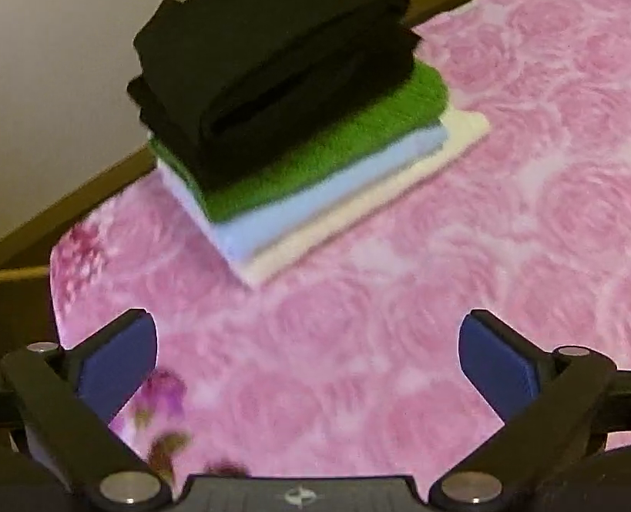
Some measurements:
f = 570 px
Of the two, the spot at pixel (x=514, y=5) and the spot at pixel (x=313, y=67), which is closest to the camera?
spot at pixel (x=313, y=67)

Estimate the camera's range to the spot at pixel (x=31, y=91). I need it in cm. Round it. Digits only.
133

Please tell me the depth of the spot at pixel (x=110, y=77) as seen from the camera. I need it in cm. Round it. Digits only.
141

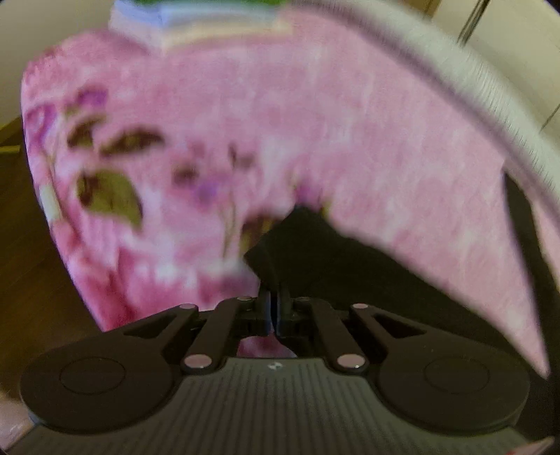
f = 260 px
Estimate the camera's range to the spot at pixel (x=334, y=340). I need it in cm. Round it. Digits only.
7

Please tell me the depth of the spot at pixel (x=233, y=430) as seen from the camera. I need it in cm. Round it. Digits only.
4

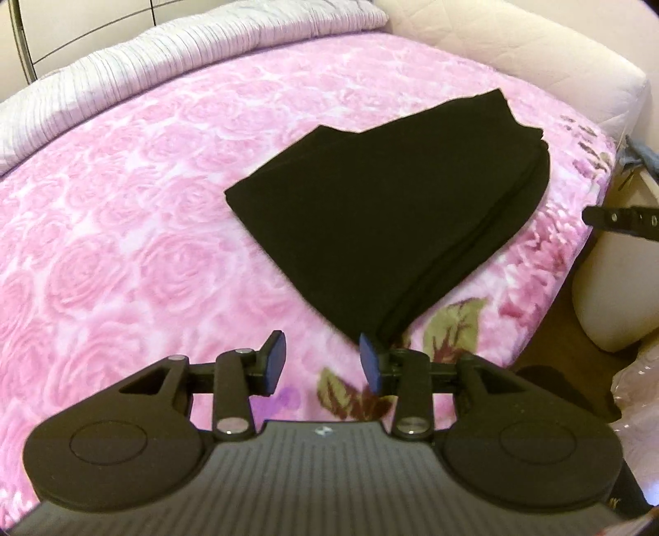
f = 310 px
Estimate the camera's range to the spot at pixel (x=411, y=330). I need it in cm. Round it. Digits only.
23

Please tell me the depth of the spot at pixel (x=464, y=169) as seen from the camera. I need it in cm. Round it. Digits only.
31

